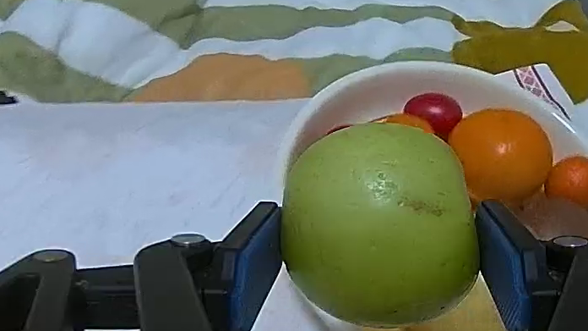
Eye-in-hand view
**Question:** Suppose the green apple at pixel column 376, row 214 doesn't move. Would the white bowl at pixel column 376, row 91 have to travel farther from the camera or closer to the camera to reach it?
**Answer:** closer

**Question:** if the fingers only open to 30 millimetres, is the green apple narrow enough for them?
**Answer:** no

**Question:** vertically in the picture, does the green apple go down or up to reach the white bowl at pixel column 376, row 91?
**Answer:** up

